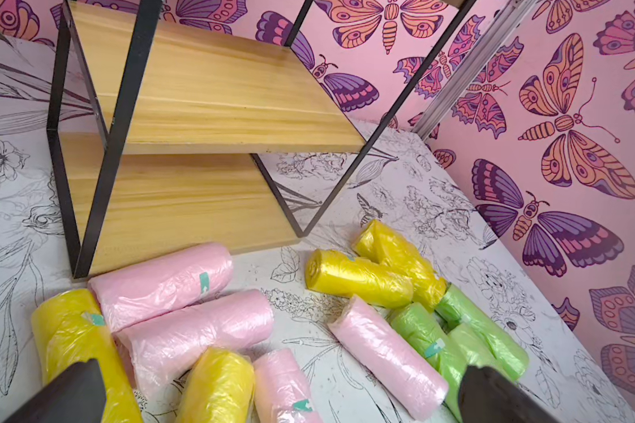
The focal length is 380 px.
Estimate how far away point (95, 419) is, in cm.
9.6
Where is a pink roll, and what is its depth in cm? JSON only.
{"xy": [360, 328], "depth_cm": 43.3}
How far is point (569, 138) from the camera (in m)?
0.790
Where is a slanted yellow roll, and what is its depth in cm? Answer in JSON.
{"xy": [382, 246], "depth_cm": 54.5}
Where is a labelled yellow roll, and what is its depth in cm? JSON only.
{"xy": [344, 277], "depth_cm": 48.0}
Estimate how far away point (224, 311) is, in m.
0.365
